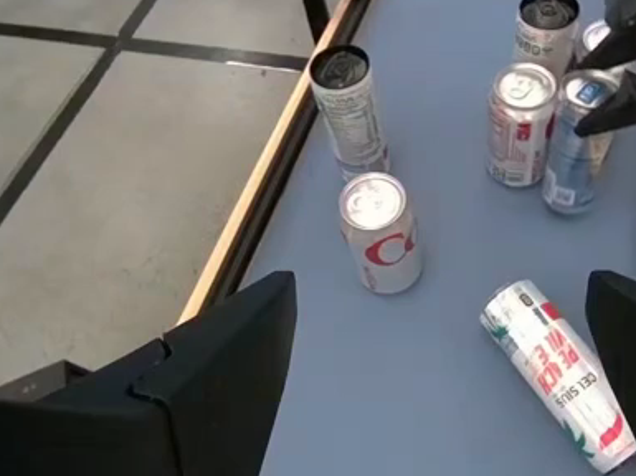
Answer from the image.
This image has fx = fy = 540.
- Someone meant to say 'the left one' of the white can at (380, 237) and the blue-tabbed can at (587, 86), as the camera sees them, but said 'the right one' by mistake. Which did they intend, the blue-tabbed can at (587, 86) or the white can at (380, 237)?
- the white can
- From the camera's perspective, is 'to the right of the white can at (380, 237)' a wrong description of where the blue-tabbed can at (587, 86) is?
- no
